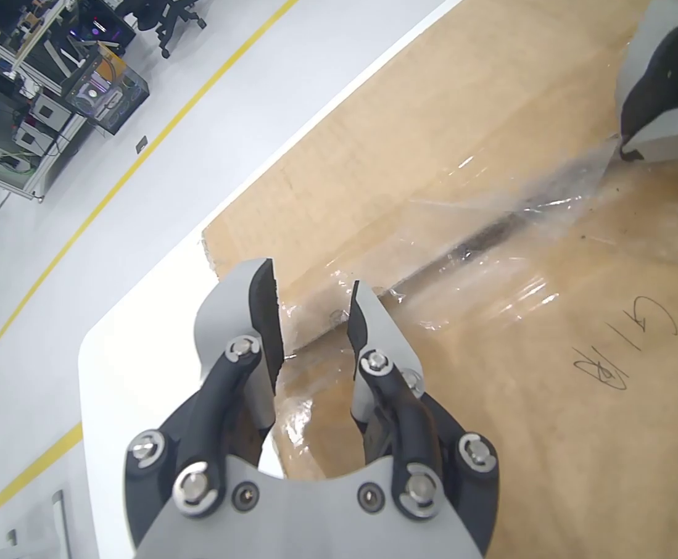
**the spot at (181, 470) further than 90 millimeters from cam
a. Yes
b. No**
b

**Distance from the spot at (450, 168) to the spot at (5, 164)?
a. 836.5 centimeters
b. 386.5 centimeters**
b

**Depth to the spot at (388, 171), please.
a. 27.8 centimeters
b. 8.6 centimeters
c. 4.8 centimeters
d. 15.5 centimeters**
d

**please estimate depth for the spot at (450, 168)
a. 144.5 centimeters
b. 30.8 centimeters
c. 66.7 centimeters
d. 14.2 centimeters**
d

